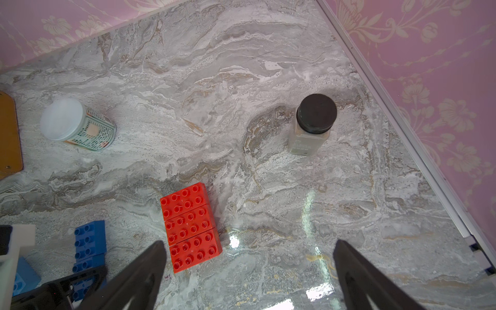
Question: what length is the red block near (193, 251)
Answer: Around 6.8 cm long.

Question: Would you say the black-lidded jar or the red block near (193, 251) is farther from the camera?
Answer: The red block sits farther back.

